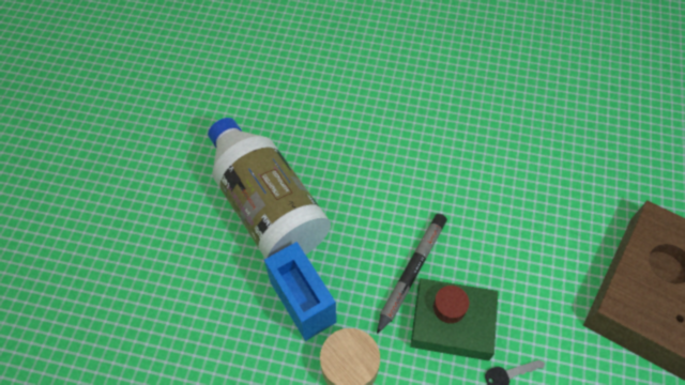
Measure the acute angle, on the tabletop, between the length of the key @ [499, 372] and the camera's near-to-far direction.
Approximately 73 degrees.
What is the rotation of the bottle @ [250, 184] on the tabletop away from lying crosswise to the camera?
Approximately 57 degrees.
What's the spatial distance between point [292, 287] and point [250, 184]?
Approximately 10 cm.
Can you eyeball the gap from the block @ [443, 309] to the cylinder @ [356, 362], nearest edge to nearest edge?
Approximately 3 cm.
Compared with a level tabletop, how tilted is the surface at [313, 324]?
Approximately 90 degrees.
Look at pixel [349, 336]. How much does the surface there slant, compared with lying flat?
Approximately 0 degrees.
